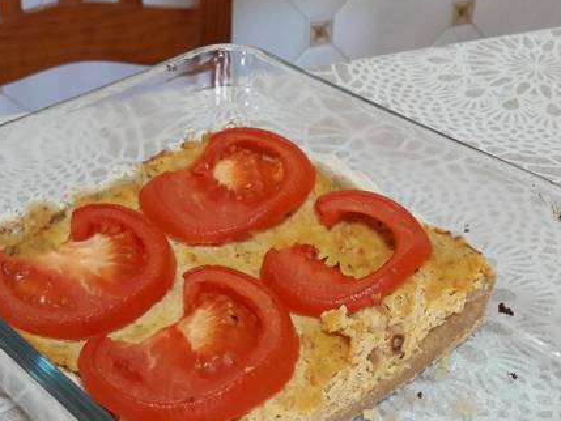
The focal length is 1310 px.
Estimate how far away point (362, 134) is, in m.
0.497
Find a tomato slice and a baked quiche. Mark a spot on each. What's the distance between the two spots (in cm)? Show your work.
Tomato slice: at (198, 357), depth ≈ 39.0 cm
Baked quiche: at (229, 301), depth ≈ 41.0 cm
Gap in the image plane ≈ 1.9 cm
Depth gap = 41.0 - 39.0 = 2.0 cm
Straight-line distance = √(gap in the image plane² + depth gap²) = √(1.9² + 2.0²) = 2.8 cm
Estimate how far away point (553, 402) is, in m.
0.432
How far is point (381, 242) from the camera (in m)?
0.441
